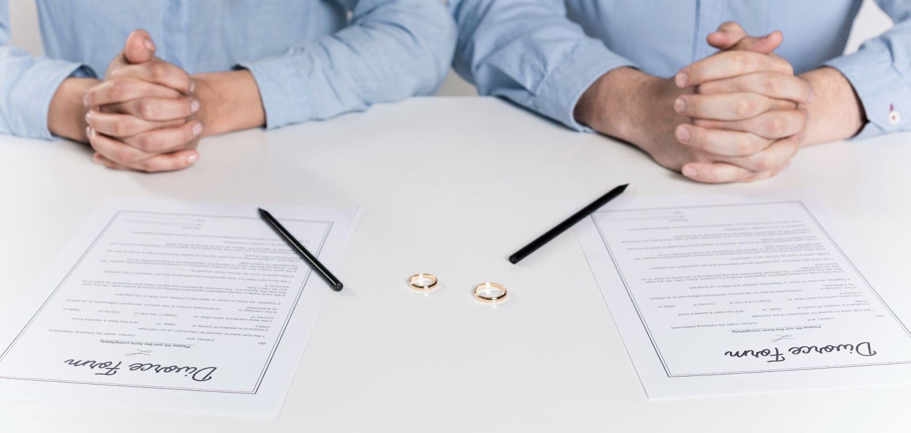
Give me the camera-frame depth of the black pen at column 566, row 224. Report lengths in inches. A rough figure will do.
Roughly 35 inches.

